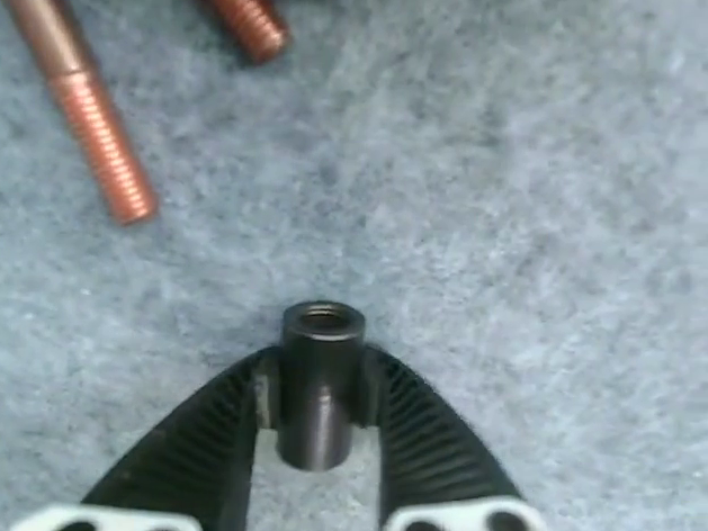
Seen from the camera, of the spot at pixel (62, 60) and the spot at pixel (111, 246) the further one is the spot at pixel (111, 246).
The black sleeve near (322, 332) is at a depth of 102 mm.
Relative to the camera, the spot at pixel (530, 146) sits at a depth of 103 mm.
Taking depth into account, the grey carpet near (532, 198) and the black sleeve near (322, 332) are 52 mm apart.
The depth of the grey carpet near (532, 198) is 106 mm.
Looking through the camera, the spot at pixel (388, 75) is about 99 mm away.
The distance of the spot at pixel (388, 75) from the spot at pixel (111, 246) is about 70 mm.
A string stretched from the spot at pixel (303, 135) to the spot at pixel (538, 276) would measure 60 mm.
